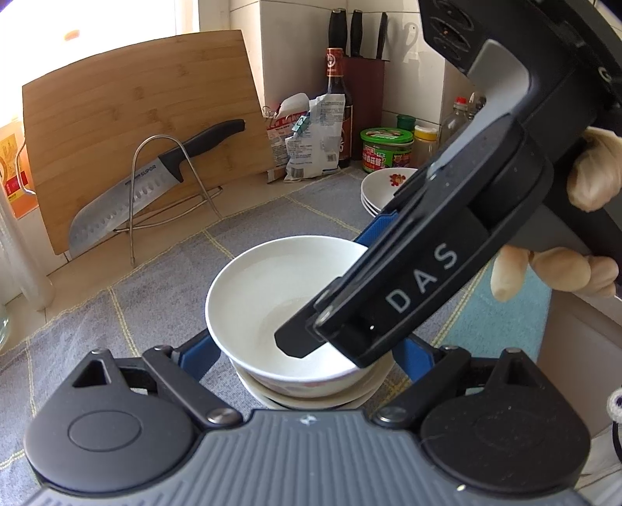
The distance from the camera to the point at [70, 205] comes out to 27.2 centimetres.
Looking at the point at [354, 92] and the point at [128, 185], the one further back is the point at [354, 92].
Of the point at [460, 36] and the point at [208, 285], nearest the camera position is the point at [460, 36].
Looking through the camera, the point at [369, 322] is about 6.9 centimetres away.
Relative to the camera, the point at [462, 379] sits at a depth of 8.1 centimetres.
